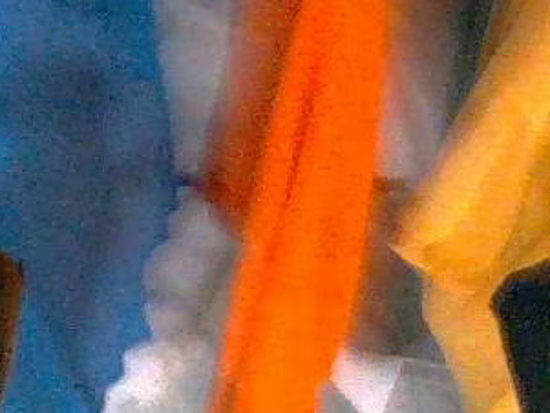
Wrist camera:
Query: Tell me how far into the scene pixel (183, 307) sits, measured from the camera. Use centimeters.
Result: around 98.8 cm
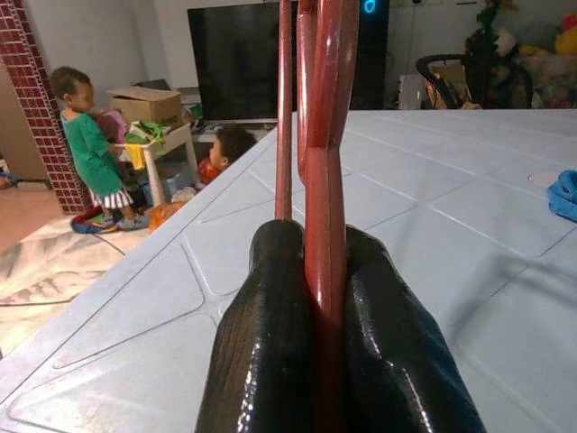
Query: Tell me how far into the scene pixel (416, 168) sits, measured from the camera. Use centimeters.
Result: around 46.5 cm
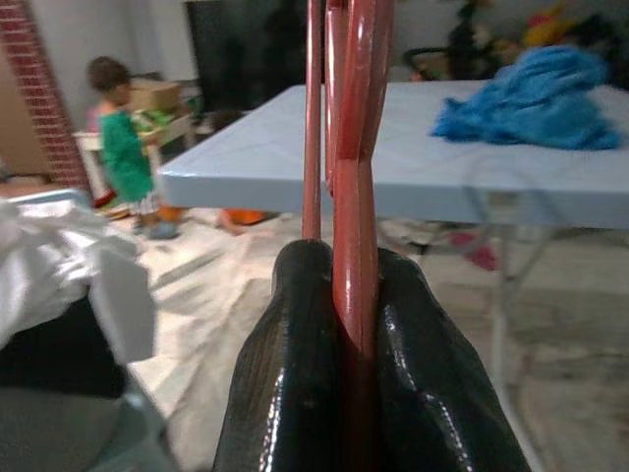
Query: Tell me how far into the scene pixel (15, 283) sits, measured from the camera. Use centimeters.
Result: around 46.7 cm
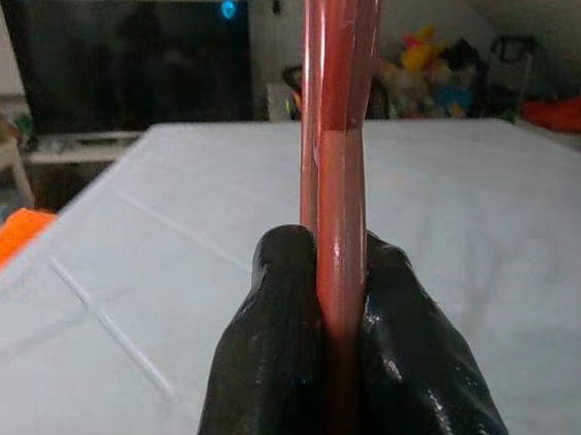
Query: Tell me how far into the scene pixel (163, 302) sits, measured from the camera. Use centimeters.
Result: around 31.9 cm
